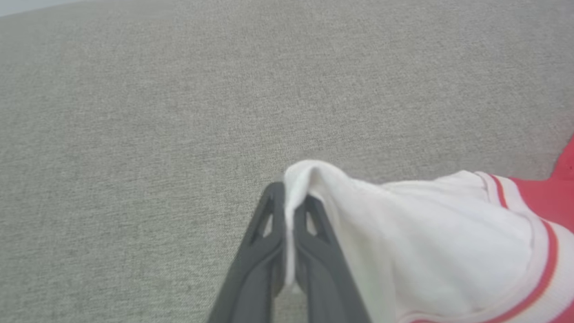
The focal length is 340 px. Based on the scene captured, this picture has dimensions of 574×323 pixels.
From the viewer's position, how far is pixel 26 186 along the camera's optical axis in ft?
0.698

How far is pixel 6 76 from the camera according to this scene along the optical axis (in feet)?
0.964

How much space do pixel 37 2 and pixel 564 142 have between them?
0.760 m

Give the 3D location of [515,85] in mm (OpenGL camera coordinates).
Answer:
(172, 58, -241)

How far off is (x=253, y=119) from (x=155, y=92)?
8.3 cm

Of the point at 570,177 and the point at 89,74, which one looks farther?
the point at 89,74

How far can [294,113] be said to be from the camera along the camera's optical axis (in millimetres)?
235

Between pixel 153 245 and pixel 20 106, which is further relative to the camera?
pixel 20 106

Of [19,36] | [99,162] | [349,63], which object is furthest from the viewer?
[19,36]

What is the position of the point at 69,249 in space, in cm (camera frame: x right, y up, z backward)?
(-11.7, -4.7, -18.5)

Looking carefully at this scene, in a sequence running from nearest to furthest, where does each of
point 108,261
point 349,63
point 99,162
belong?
point 108,261 < point 99,162 < point 349,63

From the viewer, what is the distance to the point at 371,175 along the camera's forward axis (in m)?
0.201

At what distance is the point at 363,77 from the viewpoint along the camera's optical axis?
25.5 centimetres

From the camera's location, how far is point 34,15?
0.379m

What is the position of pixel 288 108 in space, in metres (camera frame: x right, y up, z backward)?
(0.002, 0.038, -0.239)

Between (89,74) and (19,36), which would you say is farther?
(19,36)

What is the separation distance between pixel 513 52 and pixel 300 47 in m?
0.178

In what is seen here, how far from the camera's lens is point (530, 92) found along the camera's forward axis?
23.6cm

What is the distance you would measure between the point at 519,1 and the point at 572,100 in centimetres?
15.2

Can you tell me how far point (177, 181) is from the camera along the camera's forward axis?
0.679 ft

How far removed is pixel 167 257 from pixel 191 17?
25.0 centimetres

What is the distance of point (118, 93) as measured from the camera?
10.32 inches

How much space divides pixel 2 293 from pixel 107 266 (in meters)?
0.054
